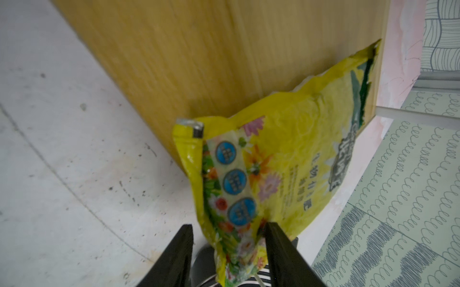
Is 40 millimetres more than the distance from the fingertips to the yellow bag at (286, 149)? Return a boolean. false
